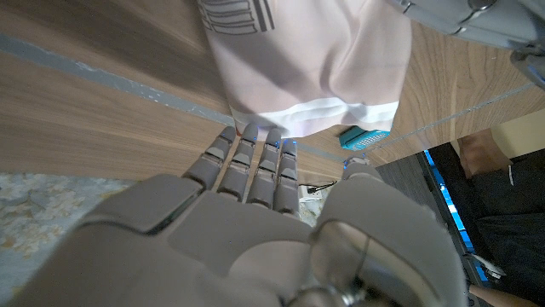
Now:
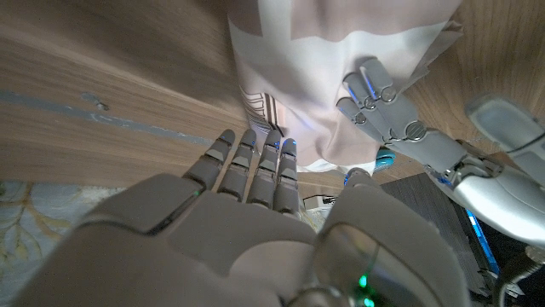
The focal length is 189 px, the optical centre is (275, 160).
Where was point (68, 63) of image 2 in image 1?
out of view
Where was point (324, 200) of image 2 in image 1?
[309, 190]
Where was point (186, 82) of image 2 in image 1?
out of view
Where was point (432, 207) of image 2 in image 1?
[413, 196]
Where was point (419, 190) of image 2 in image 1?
[400, 180]
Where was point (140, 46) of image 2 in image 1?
out of view
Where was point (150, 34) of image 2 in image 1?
out of view
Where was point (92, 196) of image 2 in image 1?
out of view
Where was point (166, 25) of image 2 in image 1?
out of view
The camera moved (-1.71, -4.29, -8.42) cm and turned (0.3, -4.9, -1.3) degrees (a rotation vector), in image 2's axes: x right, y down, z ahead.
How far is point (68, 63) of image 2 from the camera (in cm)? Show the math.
Match in image 1: out of view, so can't triangulate
Estimated depth ≈ 14.9 cm
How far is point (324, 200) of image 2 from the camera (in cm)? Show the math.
Match in image 1: (309, 190)
Lens distortion: small
Corrected for the turn = (309, 190) rotated by (-0.3, 4.9, 1.3) degrees = (325, 193)
Shift in y = 193 - 200 = -7 px, too small to triangulate
Estimated depth ≈ 79.2 cm
